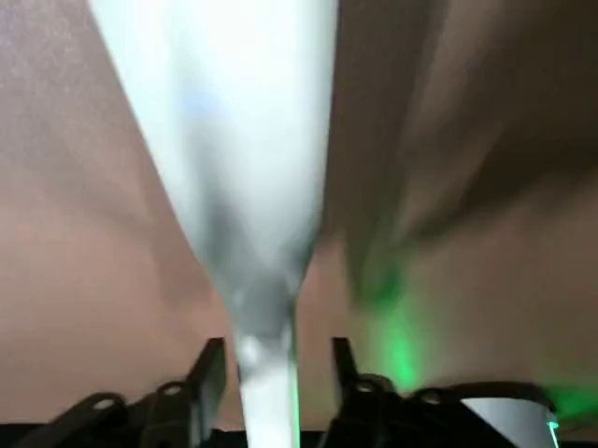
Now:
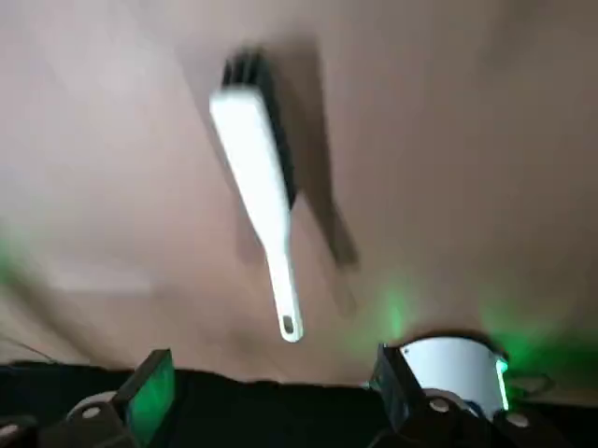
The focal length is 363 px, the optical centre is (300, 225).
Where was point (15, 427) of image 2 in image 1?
on the gripper
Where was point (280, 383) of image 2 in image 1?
[224, 430]
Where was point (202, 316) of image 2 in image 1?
[88, 368]
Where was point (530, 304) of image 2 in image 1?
out of view
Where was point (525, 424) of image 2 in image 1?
on the gripper
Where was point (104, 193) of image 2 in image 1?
out of view
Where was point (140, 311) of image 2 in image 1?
out of view
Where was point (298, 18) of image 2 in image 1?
out of view
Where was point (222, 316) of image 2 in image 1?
[126, 368]
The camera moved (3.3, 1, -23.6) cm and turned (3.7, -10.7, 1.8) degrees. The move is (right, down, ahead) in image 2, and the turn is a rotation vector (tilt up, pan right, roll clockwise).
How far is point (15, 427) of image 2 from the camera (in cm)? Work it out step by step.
Match in image 1: it moves with the camera, so can't triangulate
Depth ≈ 9.3 cm
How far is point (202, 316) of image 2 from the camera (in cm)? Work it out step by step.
Match in image 1: (88, 368)
Lens distortion: small
With the camera's turn undone = (88, 368) rotated by (-3.7, 10.7, -1.8) degrees = (171, 388)
Parallax in y = 388 - 316 = 72 px
Pixels from centre = 388 - 225 = 163 px
Depth = (focal length * move down - pixels from centre * move ahead) / parallax = (363 * 1 - 163 * (-23.6)) / 72 = (363 - (-3846.8)) / 72 = 4209.8 / 72 = 58.5 cm
